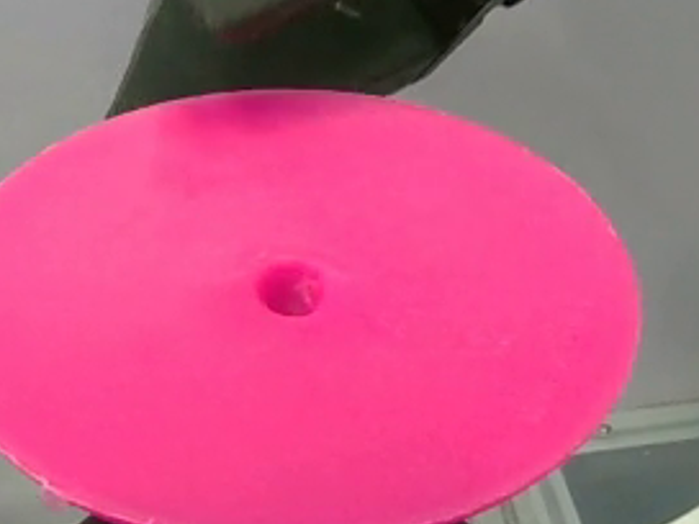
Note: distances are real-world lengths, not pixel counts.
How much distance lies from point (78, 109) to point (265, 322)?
495mm

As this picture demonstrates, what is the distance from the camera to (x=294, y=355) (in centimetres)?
10.4

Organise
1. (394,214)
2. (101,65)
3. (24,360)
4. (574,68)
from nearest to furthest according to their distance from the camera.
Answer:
1. (24,360)
2. (394,214)
3. (101,65)
4. (574,68)

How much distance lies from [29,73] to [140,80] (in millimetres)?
402

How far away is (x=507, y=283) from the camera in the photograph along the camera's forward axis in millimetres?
113

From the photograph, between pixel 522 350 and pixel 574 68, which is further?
pixel 574 68

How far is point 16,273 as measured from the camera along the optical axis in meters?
0.11

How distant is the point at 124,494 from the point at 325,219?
43 mm

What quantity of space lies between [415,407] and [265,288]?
0.02m

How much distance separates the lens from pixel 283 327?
0.11m

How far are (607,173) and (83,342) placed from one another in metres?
0.58

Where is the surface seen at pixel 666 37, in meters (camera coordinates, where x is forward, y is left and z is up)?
(0.595, -0.184, 0.130)

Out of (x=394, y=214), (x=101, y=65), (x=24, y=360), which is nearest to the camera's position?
(x=24, y=360)

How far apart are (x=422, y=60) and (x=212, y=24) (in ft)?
0.30

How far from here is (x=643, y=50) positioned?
597 millimetres

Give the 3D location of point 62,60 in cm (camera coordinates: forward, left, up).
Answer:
(55.3, 15.9, 11.1)

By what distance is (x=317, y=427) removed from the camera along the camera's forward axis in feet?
0.32

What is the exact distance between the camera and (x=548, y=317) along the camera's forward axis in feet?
0.36

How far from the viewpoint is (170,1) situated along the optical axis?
0.615 ft

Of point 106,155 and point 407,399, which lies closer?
point 407,399

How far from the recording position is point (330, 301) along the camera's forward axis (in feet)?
0.36

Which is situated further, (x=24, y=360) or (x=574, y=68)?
(x=574, y=68)

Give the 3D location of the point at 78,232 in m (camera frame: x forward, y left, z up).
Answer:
(0.114, 0.031, 0.003)
